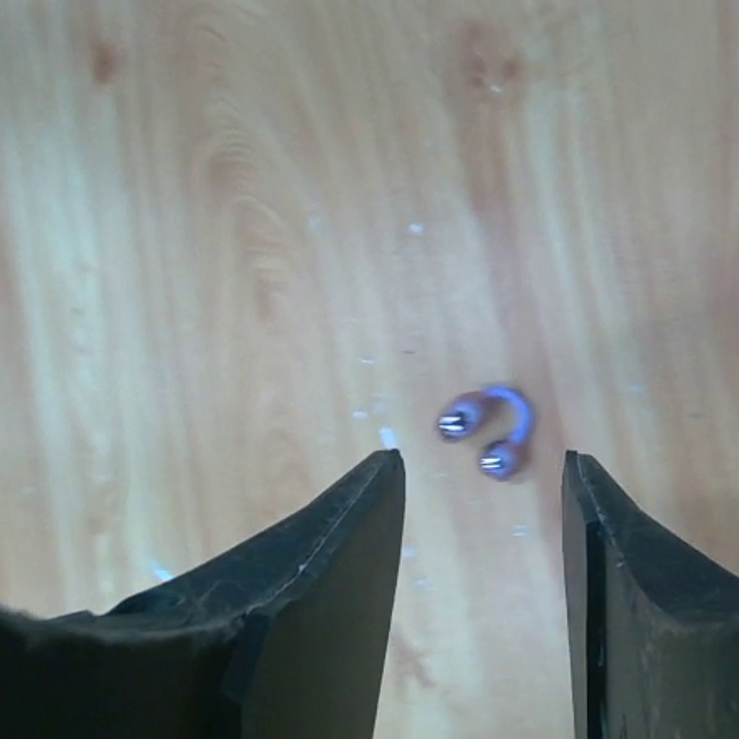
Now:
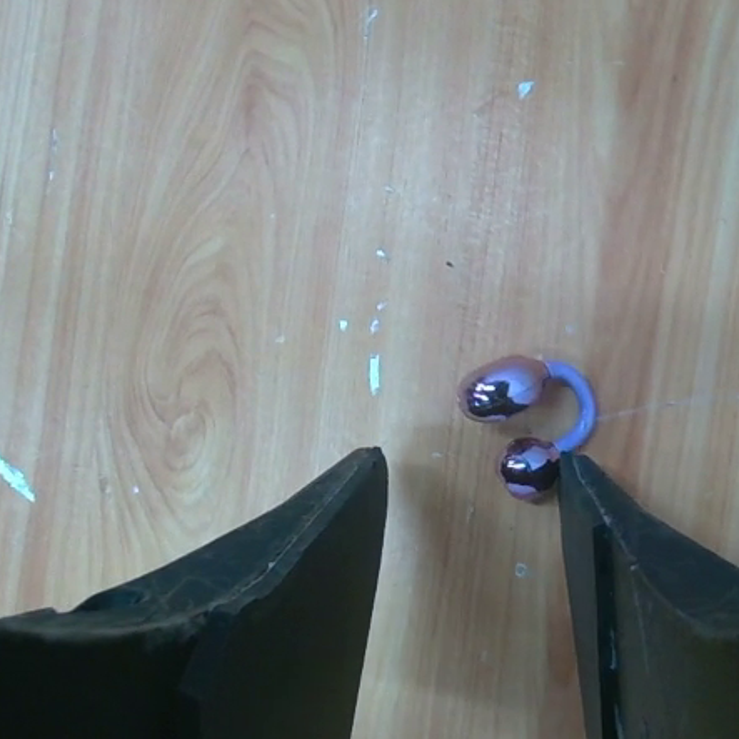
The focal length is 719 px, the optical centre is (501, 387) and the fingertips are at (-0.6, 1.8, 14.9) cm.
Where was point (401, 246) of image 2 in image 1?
[375, 352]
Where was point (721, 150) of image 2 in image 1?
[543, 217]
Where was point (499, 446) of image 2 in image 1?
[474, 454]
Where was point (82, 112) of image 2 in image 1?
[169, 344]
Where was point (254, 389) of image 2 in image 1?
[320, 477]
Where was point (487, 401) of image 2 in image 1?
[456, 428]
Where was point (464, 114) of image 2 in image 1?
[387, 257]
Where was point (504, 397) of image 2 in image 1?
[465, 422]
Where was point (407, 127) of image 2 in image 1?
[357, 279]
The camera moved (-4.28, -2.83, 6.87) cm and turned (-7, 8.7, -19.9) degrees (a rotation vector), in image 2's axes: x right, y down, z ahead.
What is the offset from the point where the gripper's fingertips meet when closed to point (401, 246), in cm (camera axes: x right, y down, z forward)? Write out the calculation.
Match in image 1: (375, 352)
Lens distortion: small
Corrected for the turn = (375, 352) rotated by (7, -8.7, 19.9) degrees = (294, 199)
Parallax in x = 294 - 401 = -107 px
Pixels from centre = 294 - 501 = -207 px
Depth = (focal length × move right - pixels from centre × move ahead) / parallax = (719 × (-4.28) - (-207) × 6.87) / (-107) = (-3077.32 - (-1422.09)) / (-107) = -1655.23 / (-107) = 15.5 cm
Right of the camera = (x - centre x) × depth / focal length = (401 - 501) × 15.5 / 719 = -2.2 cm
Down from the camera = (y - centre y) × depth / focal length = (246 - 387) × 15.5 / 719 = -3.0 cm
From the fingertips = (right, down, depth) - fingertips = (-2.2, -3.0, 15.5) - (-0.6, 1.8, 14.9) = (-1.6, -4.8, 0.6) cm
Between the fingers? no
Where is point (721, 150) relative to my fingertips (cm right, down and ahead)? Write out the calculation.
Match in image 1: (543, 217)
Lens distortion: small
Corrected for the turn = (543, 217) rotated by (7, -8.7, 19.9) degrees = (508, 130)
Parallax in x = 508 - 721 = -213 px
Pixels from centre = 508 - 501 = 7 px
Depth = (focal length × move right - pixels from centre × move ahead) / parallax = (719 × (-4.28) - 7 × 6.87) / (-213) = (-3077.32 - 48.09) / (-213) = -3125.41 / (-213) = 14.7 cm
Right of the camera = (x - centre x) × depth / focal length = (721 - 501) × 14.7 / 719 = 4.5 cm
Down from the camera = (y - centre y) × depth / focal length = (150 - 387) × 14.7 / 719 = -4.8 cm
From the fingertips = (right, down, depth) - fingertips = (4.5, -4.8, 14.7) - (-0.6, 1.8, 14.9) = (5.1, -6.6, -0.2) cm
Between the fingers? no
